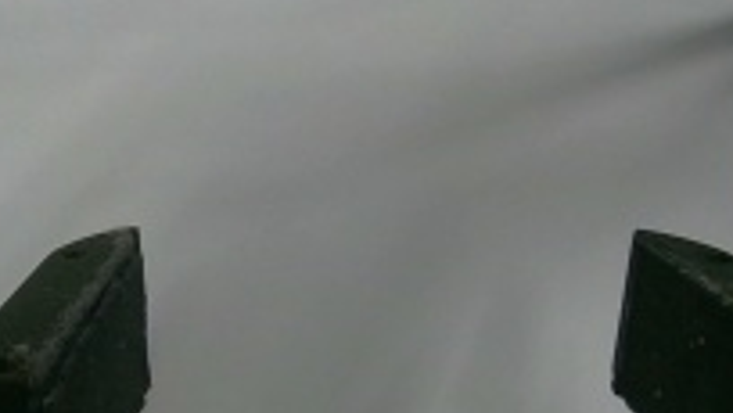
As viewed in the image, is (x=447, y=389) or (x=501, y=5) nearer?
(x=447, y=389)

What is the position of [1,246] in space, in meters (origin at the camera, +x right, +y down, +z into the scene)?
(-0.085, 0.009, 0.175)

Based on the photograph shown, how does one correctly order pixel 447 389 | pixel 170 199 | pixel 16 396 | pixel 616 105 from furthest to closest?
pixel 616 105 > pixel 170 199 > pixel 447 389 > pixel 16 396

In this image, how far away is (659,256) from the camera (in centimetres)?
9.5

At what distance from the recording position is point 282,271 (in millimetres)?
171

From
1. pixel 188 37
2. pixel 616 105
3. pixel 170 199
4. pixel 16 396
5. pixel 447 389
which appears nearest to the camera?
pixel 16 396

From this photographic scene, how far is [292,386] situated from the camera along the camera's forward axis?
15.1cm

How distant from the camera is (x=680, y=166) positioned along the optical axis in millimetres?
192

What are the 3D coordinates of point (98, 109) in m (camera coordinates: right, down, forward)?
(-0.073, -0.026, 0.208)

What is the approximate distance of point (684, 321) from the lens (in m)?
0.090

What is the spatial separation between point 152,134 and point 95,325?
129 mm

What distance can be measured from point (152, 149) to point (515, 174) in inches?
3.59

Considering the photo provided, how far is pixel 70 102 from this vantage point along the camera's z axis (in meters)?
0.210

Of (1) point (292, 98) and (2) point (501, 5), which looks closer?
(1) point (292, 98)

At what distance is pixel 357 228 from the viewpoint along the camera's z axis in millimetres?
179

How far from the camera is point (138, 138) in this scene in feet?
0.657

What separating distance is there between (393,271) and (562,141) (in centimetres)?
5.9

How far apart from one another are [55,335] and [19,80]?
0.547ft

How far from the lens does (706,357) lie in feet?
0.282

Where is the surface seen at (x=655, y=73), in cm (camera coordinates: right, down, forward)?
(7.7, -3.6, 21.6)

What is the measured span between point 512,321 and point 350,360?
0.035 meters

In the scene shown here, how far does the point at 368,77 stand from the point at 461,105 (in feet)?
0.090

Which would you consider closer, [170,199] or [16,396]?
[16,396]
